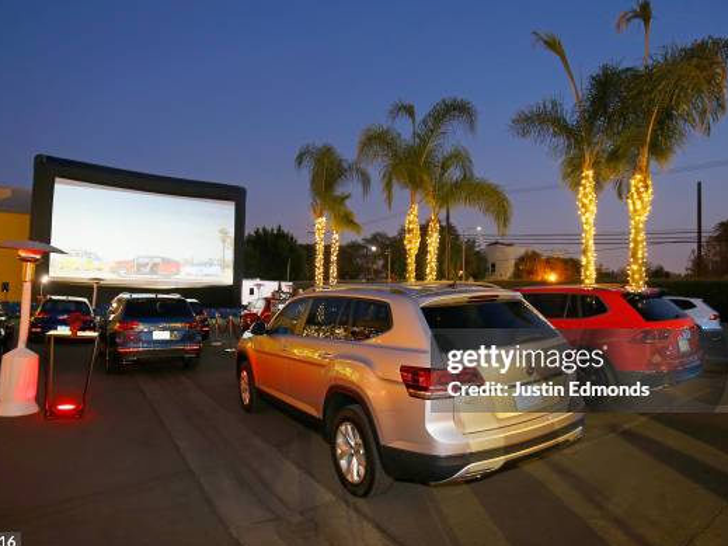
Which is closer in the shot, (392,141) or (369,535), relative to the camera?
(369,535)

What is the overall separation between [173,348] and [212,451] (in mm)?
4985

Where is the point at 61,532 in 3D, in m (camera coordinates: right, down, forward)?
(-2.18, 1.87, 3.68)

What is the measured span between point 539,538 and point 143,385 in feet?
25.5

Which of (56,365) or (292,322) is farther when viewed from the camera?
(56,365)

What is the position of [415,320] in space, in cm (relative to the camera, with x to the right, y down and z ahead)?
(40, 37, 406)

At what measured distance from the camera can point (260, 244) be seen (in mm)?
62424

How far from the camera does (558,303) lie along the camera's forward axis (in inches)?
303

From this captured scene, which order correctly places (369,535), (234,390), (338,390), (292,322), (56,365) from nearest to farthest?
(369,535) < (338,390) < (292,322) < (234,390) < (56,365)

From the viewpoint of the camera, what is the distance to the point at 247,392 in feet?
23.4

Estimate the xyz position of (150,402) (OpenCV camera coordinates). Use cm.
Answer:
(-331, 200, 797)

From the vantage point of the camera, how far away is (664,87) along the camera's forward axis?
41.1 ft

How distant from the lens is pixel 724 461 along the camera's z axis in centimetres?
509

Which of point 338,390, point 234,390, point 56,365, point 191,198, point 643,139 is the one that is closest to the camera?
point 338,390

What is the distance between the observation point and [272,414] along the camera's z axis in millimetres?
7135

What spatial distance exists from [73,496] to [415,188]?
15515mm

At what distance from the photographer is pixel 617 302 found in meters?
6.92

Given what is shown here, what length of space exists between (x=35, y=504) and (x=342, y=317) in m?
2.96

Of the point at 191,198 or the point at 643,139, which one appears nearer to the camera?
the point at 643,139

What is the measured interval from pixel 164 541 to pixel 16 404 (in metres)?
4.55

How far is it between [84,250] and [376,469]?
75.4 feet

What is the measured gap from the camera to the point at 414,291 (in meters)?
4.50

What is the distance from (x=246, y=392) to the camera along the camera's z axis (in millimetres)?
7191
